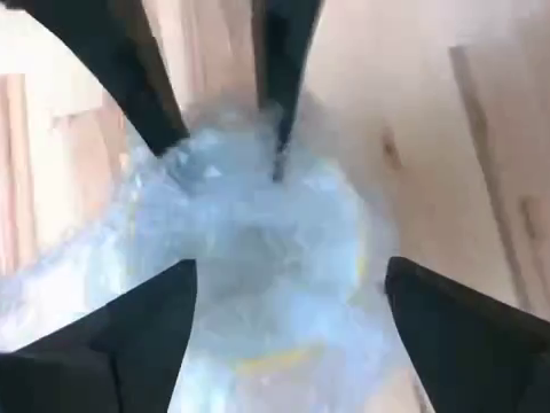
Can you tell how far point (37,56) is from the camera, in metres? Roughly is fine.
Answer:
0.24 m
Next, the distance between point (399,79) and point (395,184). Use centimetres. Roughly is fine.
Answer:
6 cm
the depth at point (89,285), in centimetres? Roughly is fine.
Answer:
22 cm
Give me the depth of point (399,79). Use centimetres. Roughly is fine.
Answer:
23 cm
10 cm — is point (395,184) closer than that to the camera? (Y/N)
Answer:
N
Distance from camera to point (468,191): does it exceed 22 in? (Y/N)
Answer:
N
